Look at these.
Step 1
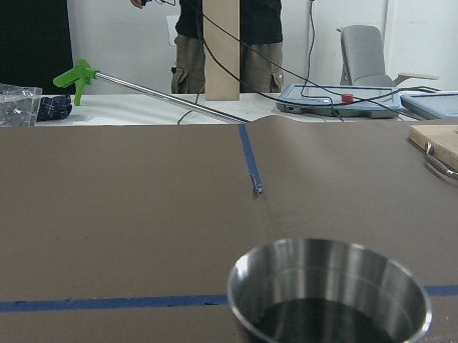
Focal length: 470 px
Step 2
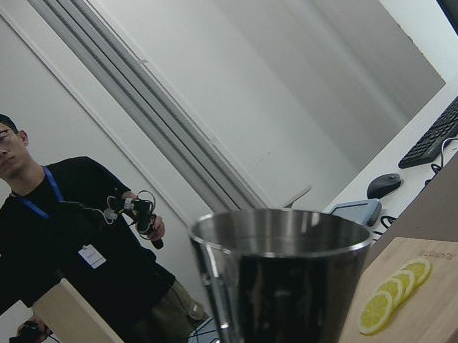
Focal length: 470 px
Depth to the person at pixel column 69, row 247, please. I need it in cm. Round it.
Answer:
126 cm
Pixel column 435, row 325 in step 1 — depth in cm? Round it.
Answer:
27 cm
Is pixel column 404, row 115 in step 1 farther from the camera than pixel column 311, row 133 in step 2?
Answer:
no
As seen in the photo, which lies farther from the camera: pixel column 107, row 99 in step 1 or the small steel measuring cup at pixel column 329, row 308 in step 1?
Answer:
pixel column 107, row 99 in step 1
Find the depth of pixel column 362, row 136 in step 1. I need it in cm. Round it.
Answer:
62 cm
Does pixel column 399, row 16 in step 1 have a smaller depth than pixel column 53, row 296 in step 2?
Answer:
no
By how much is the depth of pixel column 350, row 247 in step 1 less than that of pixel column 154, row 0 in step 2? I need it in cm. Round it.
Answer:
260 cm
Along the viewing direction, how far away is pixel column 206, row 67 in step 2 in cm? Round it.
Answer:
277 cm
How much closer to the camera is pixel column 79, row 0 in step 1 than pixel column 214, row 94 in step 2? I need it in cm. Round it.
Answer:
45 cm
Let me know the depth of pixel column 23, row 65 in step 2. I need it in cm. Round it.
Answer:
251 cm
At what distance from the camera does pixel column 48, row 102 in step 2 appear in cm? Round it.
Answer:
252 cm
